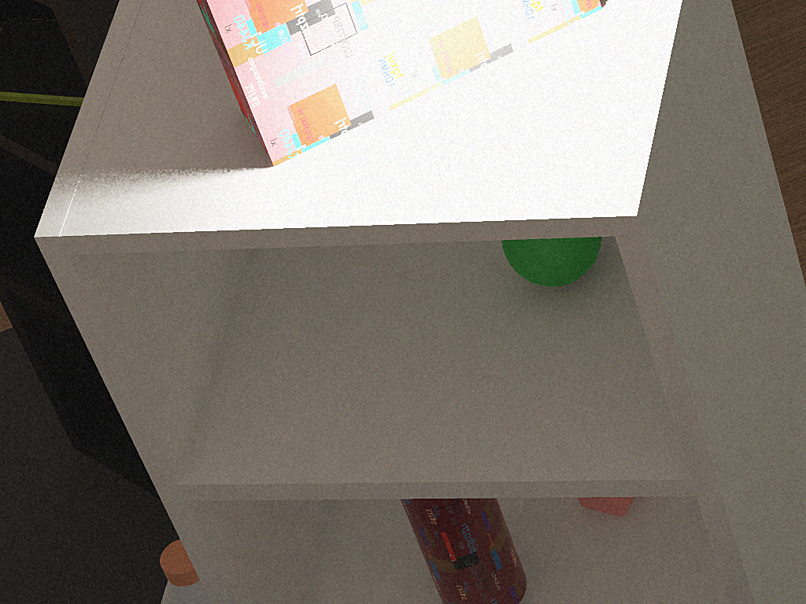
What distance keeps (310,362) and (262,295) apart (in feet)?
0.224

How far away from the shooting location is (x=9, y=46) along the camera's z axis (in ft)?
7.520

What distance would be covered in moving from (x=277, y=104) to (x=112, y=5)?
0.308 metres

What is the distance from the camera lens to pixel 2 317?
403.5cm

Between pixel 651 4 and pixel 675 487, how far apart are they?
0.856 ft

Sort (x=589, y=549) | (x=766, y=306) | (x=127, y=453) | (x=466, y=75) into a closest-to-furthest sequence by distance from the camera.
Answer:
(x=466, y=75)
(x=766, y=306)
(x=589, y=549)
(x=127, y=453)

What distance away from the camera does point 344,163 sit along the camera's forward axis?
1.787 m

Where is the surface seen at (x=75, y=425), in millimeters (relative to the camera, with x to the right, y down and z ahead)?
(-241, 91, 2562)

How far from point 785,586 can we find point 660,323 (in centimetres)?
29.5

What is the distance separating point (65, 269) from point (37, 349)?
685mm

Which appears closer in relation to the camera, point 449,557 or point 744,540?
point 744,540

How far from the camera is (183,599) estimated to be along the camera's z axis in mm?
2287

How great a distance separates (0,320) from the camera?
403.2 centimetres

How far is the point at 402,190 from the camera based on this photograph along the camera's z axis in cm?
176.1

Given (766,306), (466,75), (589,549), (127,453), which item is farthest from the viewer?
(127,453)

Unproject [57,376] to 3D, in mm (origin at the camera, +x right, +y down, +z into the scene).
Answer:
(-251, 54, 2528)

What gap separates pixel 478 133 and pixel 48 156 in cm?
51.6

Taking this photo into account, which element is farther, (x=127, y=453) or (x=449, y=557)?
(x=127, y=453)

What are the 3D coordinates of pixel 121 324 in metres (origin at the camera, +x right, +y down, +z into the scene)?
(-0.152, 0.012, 1.879)

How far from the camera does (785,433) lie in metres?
2.009

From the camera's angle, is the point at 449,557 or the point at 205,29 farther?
the point at 449,557

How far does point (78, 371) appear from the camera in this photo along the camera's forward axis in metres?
2.542

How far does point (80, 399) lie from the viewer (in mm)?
2555
